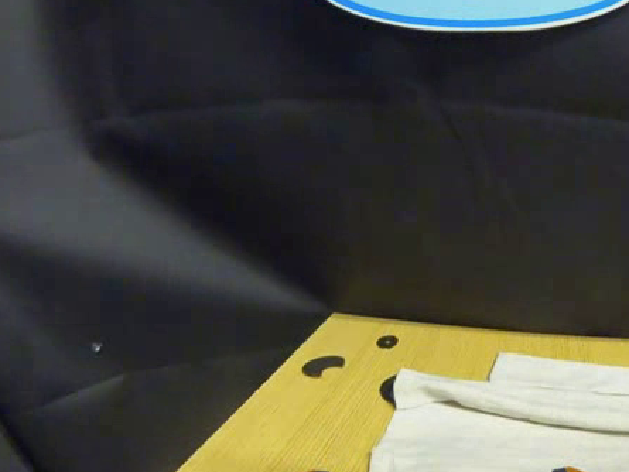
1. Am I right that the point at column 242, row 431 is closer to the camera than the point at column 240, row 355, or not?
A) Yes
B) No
A)
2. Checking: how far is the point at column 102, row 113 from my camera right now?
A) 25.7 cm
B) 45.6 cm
B)
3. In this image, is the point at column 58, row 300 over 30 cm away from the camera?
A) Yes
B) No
A)
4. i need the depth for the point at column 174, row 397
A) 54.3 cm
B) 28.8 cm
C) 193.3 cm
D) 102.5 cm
A)
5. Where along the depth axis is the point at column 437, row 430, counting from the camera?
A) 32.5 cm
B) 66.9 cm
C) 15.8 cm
A)
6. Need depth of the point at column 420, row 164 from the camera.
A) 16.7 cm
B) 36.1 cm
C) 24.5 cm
B)
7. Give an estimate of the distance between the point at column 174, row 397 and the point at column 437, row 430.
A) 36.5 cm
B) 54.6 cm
A)
